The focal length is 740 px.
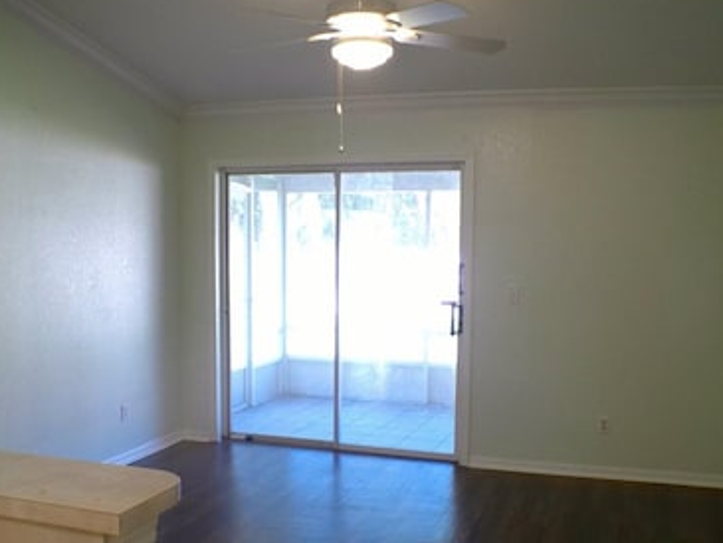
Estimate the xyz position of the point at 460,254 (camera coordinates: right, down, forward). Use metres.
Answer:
(0.67, -0.11, 5.22)

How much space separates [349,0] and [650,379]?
10.8ft

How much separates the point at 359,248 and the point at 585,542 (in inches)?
101

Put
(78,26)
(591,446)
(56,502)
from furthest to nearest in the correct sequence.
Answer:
(591,446) → (78,26) → (56,502)

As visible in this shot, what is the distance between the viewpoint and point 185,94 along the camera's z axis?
5418 millimetres

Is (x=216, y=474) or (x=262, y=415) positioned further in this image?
(x=262, y=415)

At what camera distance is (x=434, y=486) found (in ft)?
15.6

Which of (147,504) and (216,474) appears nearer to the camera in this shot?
(147,504)

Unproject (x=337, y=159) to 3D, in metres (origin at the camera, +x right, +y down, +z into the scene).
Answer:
(-0.18, -0.80, 5.44)

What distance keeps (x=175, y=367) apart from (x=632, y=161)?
139 inches

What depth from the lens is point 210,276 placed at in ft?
18.6

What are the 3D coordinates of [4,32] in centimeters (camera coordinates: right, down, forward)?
(-185, -124, 379)

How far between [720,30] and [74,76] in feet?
11.6

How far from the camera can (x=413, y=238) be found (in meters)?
5.42

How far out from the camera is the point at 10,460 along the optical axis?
157 centimetres

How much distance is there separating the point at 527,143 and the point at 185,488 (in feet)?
10.4

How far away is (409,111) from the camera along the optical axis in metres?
5.29

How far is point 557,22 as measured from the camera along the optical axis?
4058 mm

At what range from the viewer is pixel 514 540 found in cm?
387

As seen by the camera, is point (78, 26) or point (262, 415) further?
point (262, 415)

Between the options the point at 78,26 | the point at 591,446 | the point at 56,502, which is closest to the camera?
the point at 56,502

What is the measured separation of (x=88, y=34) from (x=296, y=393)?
3107mm

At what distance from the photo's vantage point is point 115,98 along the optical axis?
4.80 m
